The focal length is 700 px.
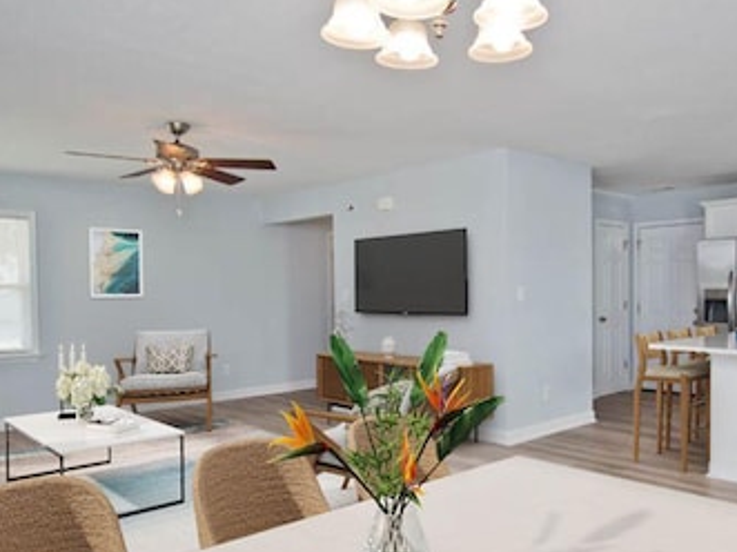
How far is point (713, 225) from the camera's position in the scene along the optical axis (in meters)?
7.00

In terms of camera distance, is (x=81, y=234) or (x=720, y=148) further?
(x=81, y=234)

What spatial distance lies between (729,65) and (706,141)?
6.32 feet

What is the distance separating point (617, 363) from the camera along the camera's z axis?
26.4ft

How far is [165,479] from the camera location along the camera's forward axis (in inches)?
192

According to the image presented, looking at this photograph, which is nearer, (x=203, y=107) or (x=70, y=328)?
(x=203, y=107)

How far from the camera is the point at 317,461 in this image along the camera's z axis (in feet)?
10.7

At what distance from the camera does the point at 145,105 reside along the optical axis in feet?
14.9

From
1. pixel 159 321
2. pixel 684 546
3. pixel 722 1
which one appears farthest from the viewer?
pixel 159 321

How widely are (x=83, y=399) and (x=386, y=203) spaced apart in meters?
3.33

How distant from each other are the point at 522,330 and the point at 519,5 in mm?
4372

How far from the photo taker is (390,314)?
698cm

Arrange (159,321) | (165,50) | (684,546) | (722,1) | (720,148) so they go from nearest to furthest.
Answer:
(684,546)
(722,1)
(165,50)
(720,148)
(159,321)

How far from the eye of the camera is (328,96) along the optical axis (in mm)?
4268

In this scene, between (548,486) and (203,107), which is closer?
(548,486)

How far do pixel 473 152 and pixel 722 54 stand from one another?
9.03ft

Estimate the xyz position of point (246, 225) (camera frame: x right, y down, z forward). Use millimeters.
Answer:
(-1442, -590, 8797)

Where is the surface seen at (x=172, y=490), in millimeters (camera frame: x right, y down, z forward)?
(-1234, 1390, 4610)

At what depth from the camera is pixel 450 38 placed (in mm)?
3283

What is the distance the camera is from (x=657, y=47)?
3245 millimetres

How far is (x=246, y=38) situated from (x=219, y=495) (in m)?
2.16

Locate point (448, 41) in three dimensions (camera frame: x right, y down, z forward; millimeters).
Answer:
(391, -1102, 3323)

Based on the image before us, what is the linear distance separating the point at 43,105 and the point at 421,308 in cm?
338
